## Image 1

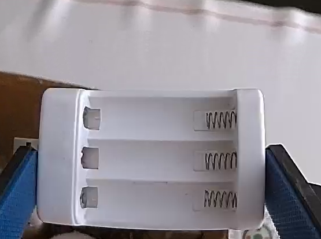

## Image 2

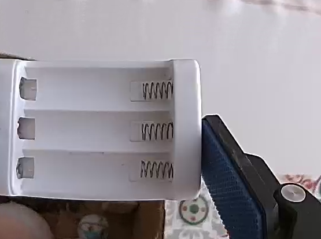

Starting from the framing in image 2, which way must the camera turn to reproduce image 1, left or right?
left

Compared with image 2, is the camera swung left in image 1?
yes

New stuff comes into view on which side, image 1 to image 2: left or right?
right

